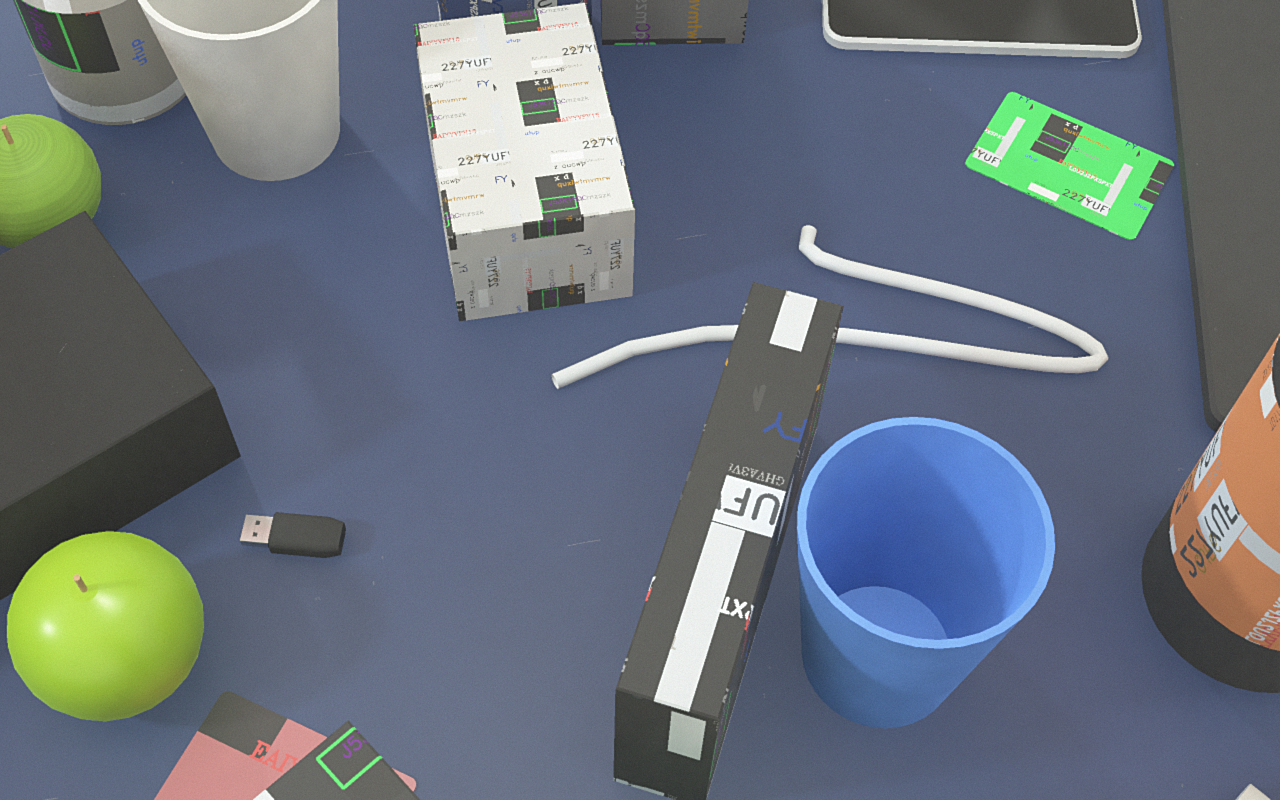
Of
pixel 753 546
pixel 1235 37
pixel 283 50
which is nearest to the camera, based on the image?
pixel 753 546

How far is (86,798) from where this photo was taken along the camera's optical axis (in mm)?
629

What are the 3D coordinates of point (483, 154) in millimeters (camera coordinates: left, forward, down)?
(66, 708, -104)

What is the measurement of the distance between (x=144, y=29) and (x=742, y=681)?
390mm

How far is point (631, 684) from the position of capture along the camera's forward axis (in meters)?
0.555

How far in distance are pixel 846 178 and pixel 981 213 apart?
0.212ft

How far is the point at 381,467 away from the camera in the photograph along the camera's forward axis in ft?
2.308

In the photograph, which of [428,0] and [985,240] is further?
[428,0]

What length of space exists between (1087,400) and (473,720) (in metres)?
0.298

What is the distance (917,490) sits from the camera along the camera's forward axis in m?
0.621

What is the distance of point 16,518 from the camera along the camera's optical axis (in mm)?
636

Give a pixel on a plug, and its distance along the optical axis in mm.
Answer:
[295,534], 675 mm

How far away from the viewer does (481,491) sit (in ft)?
2.293

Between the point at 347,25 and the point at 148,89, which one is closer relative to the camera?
the point at 148,89

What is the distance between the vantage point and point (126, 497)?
0.672 metres

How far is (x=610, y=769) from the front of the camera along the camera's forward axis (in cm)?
63.9

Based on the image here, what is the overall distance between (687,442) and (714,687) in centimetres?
17.6

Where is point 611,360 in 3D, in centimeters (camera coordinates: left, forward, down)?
(1.2, 72.7, -1.7)
